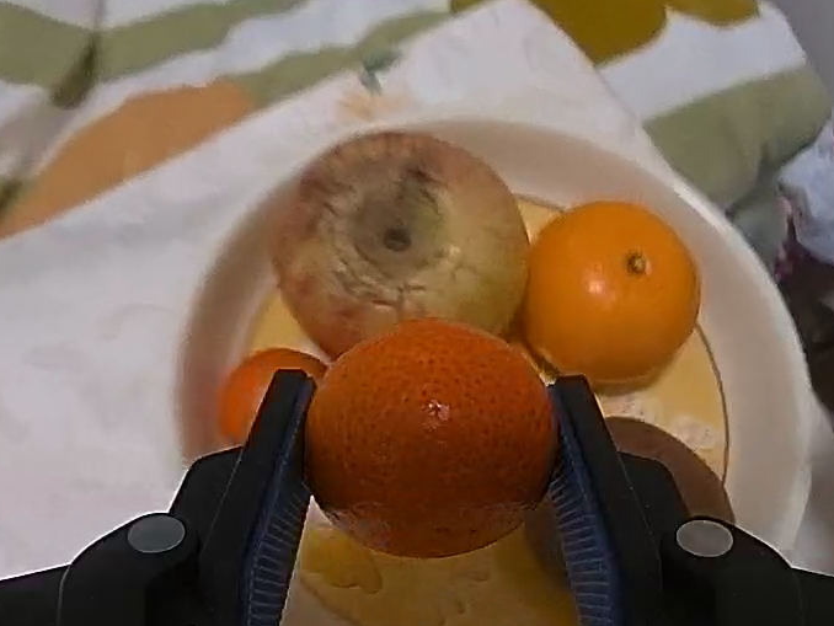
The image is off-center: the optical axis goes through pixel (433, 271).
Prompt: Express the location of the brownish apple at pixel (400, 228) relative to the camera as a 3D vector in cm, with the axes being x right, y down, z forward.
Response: [-0.9, 0.7, 19.7]

